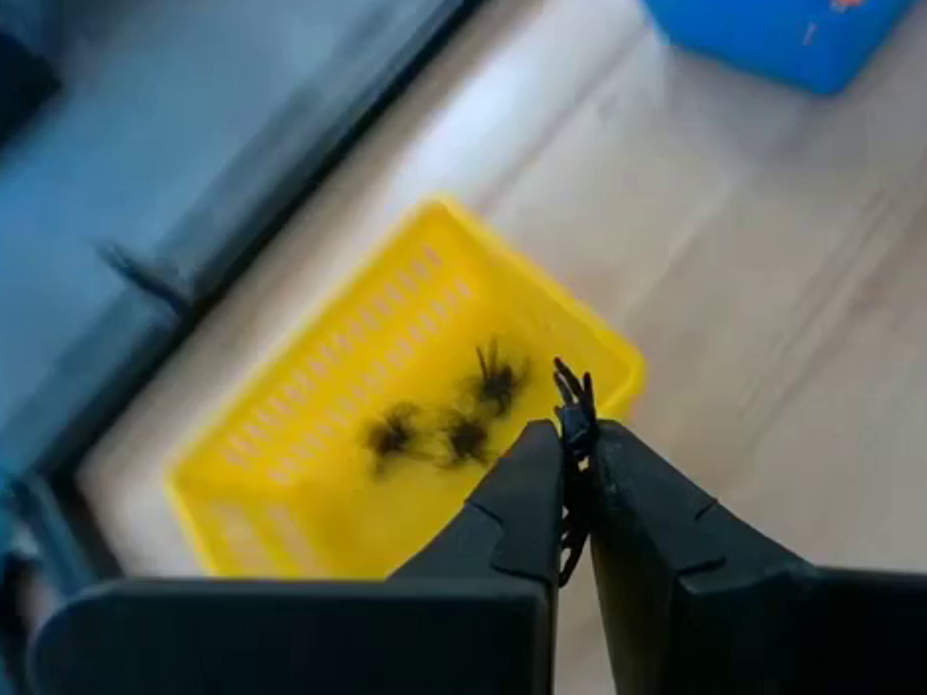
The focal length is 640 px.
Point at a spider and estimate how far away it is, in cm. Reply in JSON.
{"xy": [395, 434], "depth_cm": 27.4}
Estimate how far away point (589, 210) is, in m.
0.286
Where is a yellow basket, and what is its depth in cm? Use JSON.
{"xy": [302, 507], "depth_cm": 27.6}
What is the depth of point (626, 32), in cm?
31.7
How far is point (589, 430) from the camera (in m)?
0.099
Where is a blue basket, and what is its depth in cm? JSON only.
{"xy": [769, 24], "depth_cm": 23.6}
